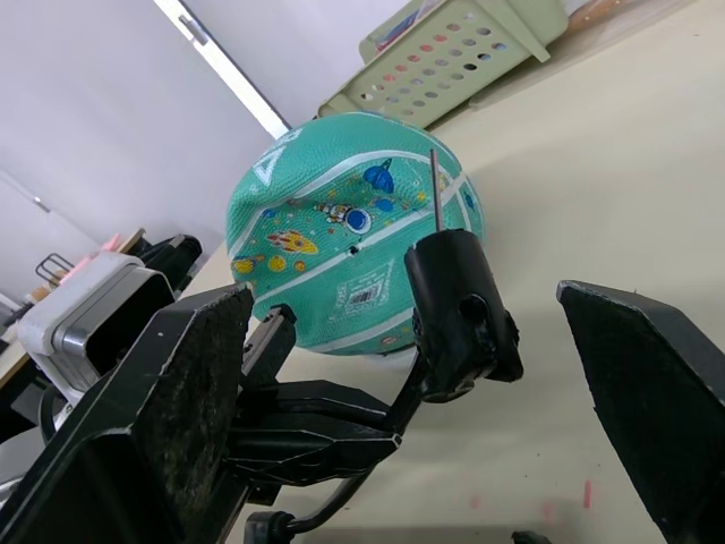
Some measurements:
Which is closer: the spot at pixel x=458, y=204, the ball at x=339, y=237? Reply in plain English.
Between the spot at pixel x=458, y=204 and the ball at x=339, y=237, the one more in the foreground is the spot at pixel x=458, y=204.

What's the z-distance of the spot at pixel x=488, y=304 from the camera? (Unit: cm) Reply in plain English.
The photo places the spot at pixel x=488, y=304 at a depth of 9.2 cm.

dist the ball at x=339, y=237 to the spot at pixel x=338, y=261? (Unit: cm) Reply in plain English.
As the crow flies, the ball at x=339, y=237 to the spot at pixel x=338, y=261 is 1.6 cm.

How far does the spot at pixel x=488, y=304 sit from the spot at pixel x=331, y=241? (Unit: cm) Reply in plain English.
distance from the spot at pixel x=331, y=241 to the spot at pixel x=488, y=304 is roughly 20.3 cm

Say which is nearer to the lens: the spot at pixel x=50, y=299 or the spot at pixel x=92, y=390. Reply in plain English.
Of the spot at pixel x=50, y=299 and the spot at pixel x=92, y=390, the one in front from the camera's view is the spot at pixel x=92, y=390.

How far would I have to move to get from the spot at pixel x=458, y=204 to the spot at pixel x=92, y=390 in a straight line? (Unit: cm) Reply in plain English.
The spot at pixel x=92, y=390 lies at a distance from the spot at pixel x=458, y=204 of about 20.7 cm.

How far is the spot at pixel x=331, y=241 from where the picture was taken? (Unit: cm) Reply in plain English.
In this image, the depth of the spot at pixel x=331, y=241 is roughly 28.8 cm.

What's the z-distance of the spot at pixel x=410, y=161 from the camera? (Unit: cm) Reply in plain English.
The camera is separated from the spot at pixel x=410, y=161 by 24.2 cm.

